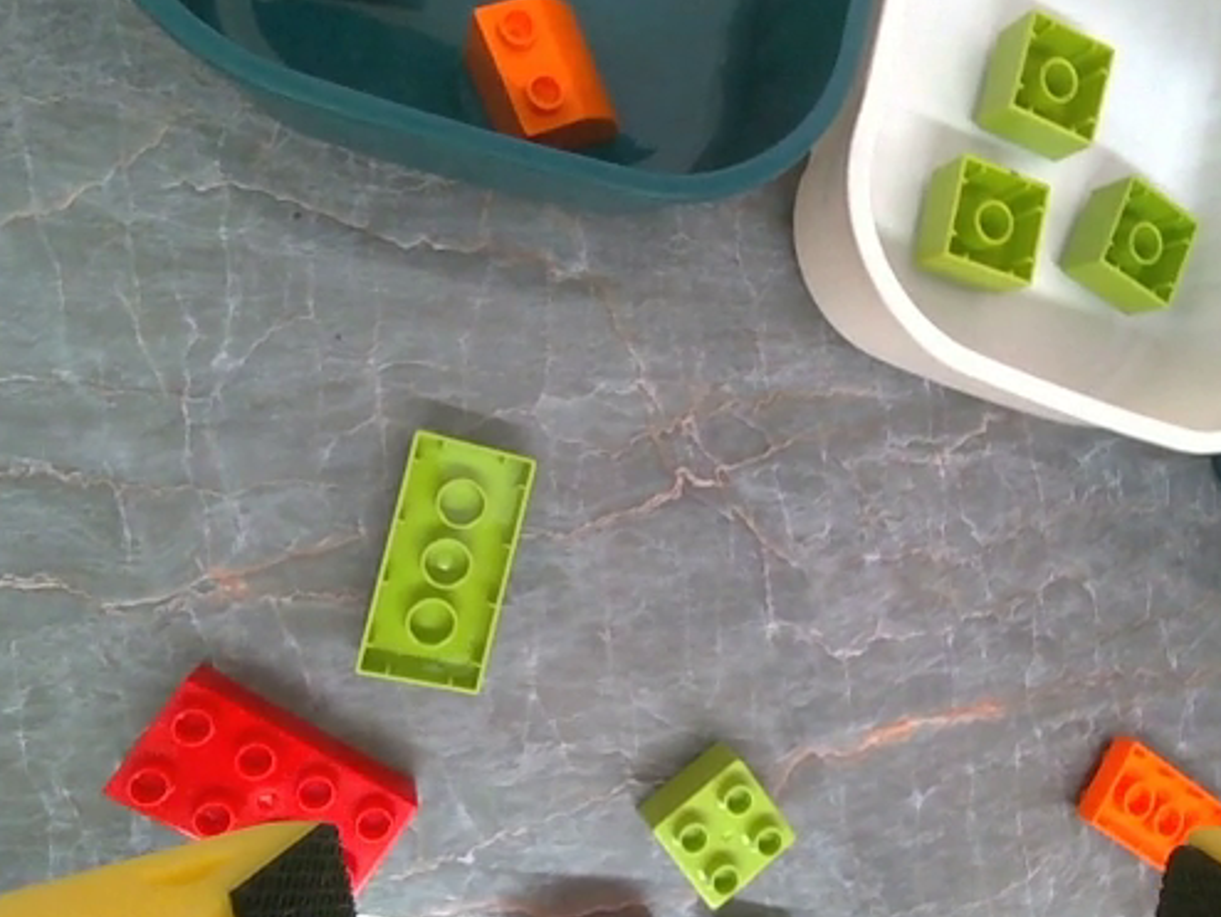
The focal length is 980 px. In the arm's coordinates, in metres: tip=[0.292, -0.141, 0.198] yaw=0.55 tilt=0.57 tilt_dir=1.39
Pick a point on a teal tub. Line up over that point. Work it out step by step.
Teal tub: pixel (722, 21)
Where the gripper would land: (499, 623)
Offset right in the image: about 0.067 m
Offset up in the image: about 0.171 m
Image right, in the arm's axes = (cos(yaw), sin(yaw)) = (cos(0.55), sin(0.55)) = (0.853, 0.523)
Image up, in the arm's axes = (-sin(yaw), cos(yaw)) = (-0.523, 0.853)
Move = offset right * image right + offset up * image up = 0.067 * (0.853, 0.523) + 0.171 * (-0.523, 0.853) = (-0.032, 0.181) m
New position = tip + move = (0.292, -0.141) + (-0.032, 0.181) = (0.260, 0.040) m
Distance to move = sqrt((-0.032)^2 + 0.181^2) = 0.184 m
Lined up already (within 0.02 m)? 0.184 >= 0.02, so no
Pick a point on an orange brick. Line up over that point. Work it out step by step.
Orange brick: pixel (1135, 799)
Where the gripper would land: (499, 623)
Offset right in the image: about 0.215 m
Offset up in the image: about -0.076 m
Image right, in the arm's axes = (cos(yaw), sin(yaw)) = (cos(0.55), sin(0.55)) = (0.853, 0.523)
Image up, in the arm's axes = (-sin(yaw), cos(yaw)) = (-0.523, 0.853)
Move = offset right * image right + offset up * image up = 0.215 * (0.853, 0.523) + (-0.076) * (-0.523, 0.853) = (0.223, 0.048) m
New position = tip + move = (0.292, -0.141) + (0.223, 0.048) = (0.515, -0.093) m
Distance to move = sqrt(0.223^2 + 0.048^2) = 0.228 m
Lined up already (within 0.02 m)? 0.228 >= 0.02, so no
